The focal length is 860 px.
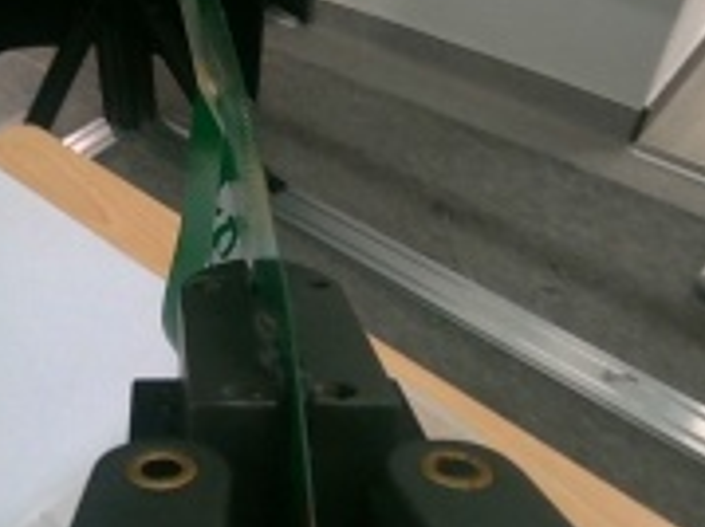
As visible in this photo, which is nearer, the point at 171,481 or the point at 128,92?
the point at 171,481

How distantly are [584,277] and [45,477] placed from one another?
1230 mm

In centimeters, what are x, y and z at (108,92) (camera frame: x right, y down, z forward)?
(-49.1, -34.6, 167.5)

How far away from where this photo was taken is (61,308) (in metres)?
0.504

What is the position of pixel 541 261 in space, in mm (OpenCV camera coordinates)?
(308, -2, 1543)

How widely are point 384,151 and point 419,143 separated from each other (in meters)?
0.076

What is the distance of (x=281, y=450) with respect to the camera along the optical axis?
0.270ft

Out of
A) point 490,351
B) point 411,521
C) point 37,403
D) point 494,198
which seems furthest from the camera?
point 494,198

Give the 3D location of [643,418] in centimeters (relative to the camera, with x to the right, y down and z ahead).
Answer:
(40.8, 22.6, 133.5)

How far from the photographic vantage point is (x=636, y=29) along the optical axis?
167.3cm

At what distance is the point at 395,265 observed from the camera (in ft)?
4.945

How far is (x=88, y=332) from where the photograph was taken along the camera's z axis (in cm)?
49.3

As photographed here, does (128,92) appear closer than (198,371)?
No

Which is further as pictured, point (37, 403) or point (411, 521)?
point (37, 403)

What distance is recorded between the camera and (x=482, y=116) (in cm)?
182.7

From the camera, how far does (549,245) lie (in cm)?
157.6

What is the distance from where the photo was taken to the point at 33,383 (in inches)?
18.22

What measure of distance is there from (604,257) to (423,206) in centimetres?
31.4

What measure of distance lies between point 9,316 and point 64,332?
38 millimetres

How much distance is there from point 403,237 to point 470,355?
0.882 feet

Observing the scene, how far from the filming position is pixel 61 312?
0.500m

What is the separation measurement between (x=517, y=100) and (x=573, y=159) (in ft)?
0.653

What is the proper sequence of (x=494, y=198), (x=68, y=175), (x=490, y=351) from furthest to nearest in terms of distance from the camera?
(x=494, y=198) → (x=490, y=351) → (x=68, y=175)
